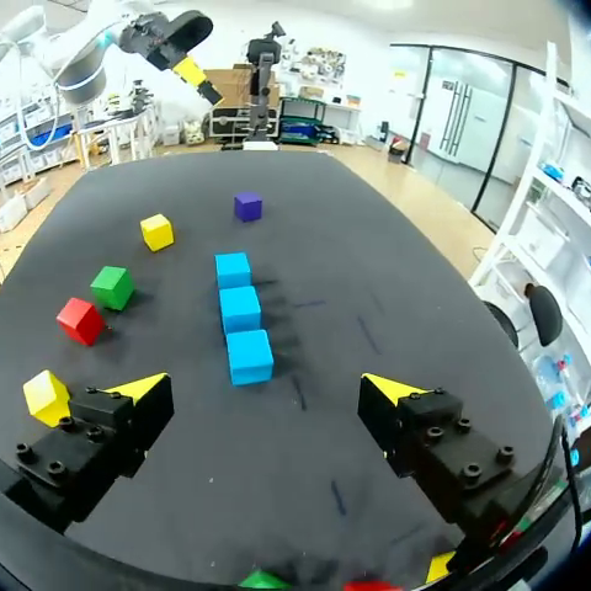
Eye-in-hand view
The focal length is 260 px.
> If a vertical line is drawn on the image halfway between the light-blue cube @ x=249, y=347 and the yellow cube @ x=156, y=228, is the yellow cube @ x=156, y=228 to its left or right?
left
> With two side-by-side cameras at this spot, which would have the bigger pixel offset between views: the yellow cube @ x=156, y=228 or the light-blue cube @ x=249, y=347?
the light-blue cube
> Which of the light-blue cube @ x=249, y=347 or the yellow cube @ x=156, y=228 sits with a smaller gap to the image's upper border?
the yellow cube
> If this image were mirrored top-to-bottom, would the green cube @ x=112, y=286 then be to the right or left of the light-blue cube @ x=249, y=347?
left
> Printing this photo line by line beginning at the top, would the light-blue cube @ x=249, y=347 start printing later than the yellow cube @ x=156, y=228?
yes
